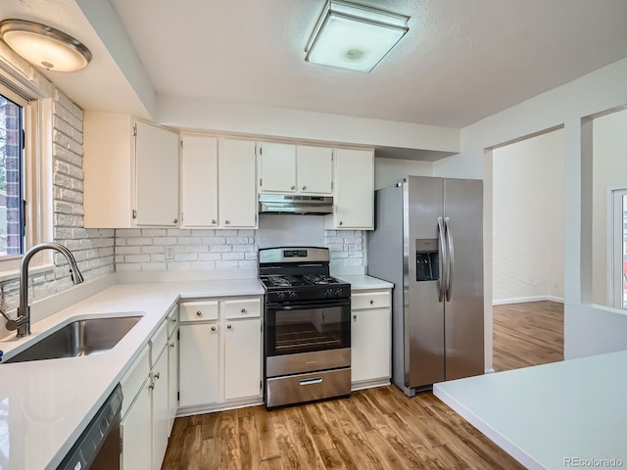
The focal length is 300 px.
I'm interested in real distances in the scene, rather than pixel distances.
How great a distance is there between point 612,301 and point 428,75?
5071mm

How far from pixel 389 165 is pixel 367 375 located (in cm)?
224

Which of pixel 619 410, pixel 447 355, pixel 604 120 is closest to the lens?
pixel 619 410

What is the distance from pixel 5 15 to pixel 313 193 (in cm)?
207

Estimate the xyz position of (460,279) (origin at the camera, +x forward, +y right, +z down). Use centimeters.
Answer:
(269, 134, 40)

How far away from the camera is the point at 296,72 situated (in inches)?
80.2

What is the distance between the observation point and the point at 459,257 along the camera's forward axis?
2.70m

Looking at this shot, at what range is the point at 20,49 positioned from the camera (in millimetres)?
1305

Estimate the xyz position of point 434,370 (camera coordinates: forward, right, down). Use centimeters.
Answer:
(264, 108, 121)

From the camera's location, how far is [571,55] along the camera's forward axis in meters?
1.84

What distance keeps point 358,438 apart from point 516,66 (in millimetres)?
2736

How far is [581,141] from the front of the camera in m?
2.11

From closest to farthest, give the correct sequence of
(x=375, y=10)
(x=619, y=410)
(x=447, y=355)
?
(x=619, y=410) → (x=375, y=10) → (x=447, y=355)

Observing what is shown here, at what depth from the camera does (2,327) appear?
1273mm

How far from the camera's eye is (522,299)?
5.82 m

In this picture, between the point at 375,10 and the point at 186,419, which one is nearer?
the point at 375,10

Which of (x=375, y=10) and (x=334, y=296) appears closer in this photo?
(x=375, y=10)

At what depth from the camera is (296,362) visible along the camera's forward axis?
240 cm

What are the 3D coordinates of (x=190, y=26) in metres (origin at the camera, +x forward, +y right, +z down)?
(1.59, -0.66, -1.11)

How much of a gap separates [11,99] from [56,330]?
119 cm

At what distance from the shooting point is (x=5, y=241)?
149cm

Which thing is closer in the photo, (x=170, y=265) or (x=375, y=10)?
(x=375, y=10)

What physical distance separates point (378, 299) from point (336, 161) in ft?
4.46
